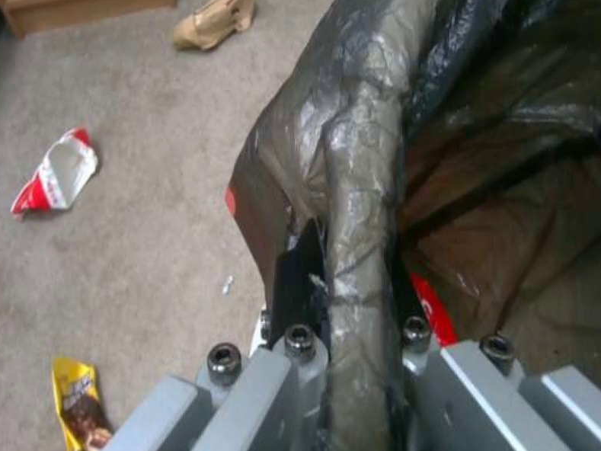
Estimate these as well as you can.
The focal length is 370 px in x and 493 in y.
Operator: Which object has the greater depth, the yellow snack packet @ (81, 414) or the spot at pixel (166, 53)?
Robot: the spot at pixel (166, 53)
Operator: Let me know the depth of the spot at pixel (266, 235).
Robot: approx. 18.1 cm
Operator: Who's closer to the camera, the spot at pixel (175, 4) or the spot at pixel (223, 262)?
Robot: the spot at pixel (223, 262)
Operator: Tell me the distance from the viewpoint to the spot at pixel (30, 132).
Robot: approx. 74.1 cm
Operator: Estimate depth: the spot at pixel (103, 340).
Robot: approx. 52.0 cm
